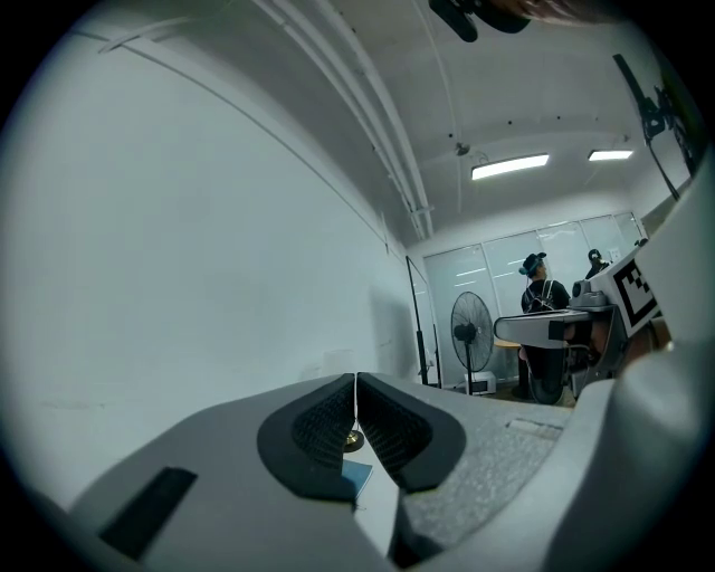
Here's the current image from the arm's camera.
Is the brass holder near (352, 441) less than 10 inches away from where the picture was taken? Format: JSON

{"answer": false}

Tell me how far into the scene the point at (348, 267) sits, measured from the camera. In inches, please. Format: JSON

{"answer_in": 41.4}

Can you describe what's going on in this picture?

A fisheye view looks past a gripper with dark, textured fingers, with a small brass-coloured object visible between them. A plain white wall fills the left side, while a standing fan and people in dark clothing and caps are in the background on the right. Pipes and lit rectangular lights run along the pale ceiling.

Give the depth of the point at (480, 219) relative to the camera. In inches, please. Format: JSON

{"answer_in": 97.1}

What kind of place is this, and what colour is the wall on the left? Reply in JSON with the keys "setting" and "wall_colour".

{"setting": "indoor room", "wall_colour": "white"}

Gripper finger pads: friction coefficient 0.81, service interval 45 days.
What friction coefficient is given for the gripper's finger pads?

0.81

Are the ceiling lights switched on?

Yes, they're lit.

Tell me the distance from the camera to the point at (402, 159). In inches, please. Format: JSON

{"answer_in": 62.4}

